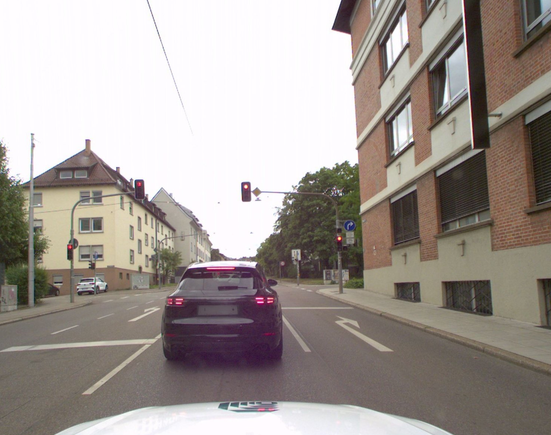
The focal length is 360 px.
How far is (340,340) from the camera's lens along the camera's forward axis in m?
7.42

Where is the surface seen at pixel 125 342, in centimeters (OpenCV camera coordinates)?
(-319, 261, 711)

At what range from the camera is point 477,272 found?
34.4 feet

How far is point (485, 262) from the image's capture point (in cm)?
1022

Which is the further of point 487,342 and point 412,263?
point 412,263

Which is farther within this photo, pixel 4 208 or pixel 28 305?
pixel 4 208

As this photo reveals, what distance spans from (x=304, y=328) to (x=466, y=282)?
5509 millimetres

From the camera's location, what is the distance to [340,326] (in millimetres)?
9108

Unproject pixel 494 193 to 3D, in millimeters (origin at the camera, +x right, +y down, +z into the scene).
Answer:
(5558, -528, 10042)

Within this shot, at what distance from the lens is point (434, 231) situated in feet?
42.4

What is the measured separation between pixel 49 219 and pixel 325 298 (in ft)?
105

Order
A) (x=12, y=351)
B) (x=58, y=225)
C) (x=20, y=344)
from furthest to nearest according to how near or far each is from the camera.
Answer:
1. (x=58, y=225)
2. (x=20, y=344)
3. (x=12, y=351)

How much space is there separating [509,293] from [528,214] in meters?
1.92

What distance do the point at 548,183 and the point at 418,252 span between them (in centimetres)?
582

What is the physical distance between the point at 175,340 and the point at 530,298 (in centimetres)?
804

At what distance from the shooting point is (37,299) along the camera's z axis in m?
17.1

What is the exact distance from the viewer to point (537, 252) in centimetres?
853

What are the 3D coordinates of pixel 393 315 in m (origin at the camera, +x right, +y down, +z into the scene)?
(3.36, 2.87, 10.61)

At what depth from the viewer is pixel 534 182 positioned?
29.5 ft

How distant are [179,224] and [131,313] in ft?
187

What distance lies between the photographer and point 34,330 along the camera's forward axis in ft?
31.4

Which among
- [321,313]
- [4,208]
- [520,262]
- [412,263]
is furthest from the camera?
[4,208]

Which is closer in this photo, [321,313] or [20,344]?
[20,344]
